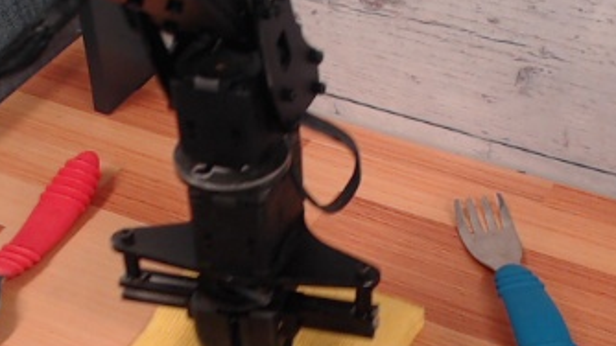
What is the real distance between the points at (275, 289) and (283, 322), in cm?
1.3
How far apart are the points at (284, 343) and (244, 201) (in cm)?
6.4
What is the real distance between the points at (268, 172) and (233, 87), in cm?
3.4
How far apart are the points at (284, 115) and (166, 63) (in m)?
0.043
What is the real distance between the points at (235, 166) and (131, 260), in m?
0.076
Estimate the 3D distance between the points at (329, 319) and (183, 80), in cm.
10.8
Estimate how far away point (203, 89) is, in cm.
35.9
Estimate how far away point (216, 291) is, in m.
0.424
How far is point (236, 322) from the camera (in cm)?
44.5
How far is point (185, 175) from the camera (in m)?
0.376
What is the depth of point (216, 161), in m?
0.376
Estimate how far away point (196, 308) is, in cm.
42.1
